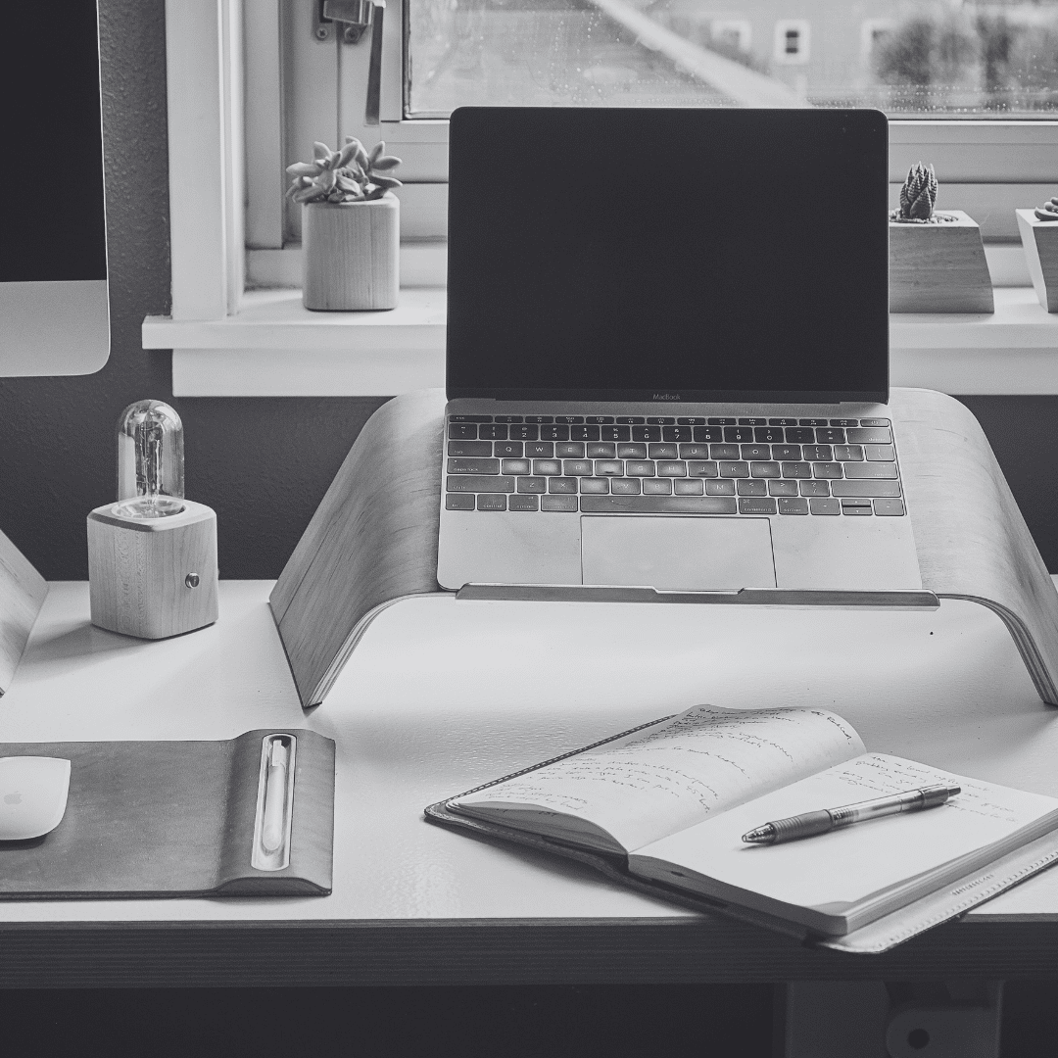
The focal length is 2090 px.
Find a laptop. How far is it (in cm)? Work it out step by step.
Location: (670, 354)
Edges: (606, 113), (733, 591)
Span in pixels = √((733 − 606)² + (591 − 113)²) = 495 px
Physical span ≈ 30.7 cm
Distance = focal length × physical span / span in pixels = 2090 × 30.7 / 495 = 129.6 cm
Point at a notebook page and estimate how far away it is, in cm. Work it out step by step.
Location: (677, 769)
Edges: (455, 804), (855, 735)
Span in pixels = √((855 − 455)² + (804 − 735)²) = 406 px
Physical span ≈ 20.9 cm
Distance = focal length × physical span / span in pixels = 2090 × 20.9 / 406 = 107.6 cm
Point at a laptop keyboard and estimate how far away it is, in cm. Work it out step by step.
Location: (670, 465)
Edges: (448, 462), (898, 468)
Span in pixels = √((898 − 448)² + (468 − 462)²) = 450 px
Physical span ≈ 27.0 cm
Distance = focal length × physical span / span in pixels = 2090 × 27.0 / 450 = 125.4 cm
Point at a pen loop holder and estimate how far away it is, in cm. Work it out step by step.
Location: (274, 805)
Edges: (268, 870), (279, 732)
Span in pixels = √((279 − 268)² + (870 − 732)²) = 138 px
Physical span ≈ 6.9 cm
Distance = focal length × physical span / span in pixels = 2090 × 6.9 / 138 = 104.5 cm
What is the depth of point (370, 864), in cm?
101.3
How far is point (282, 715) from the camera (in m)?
1.20
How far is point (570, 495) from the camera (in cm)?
122.7
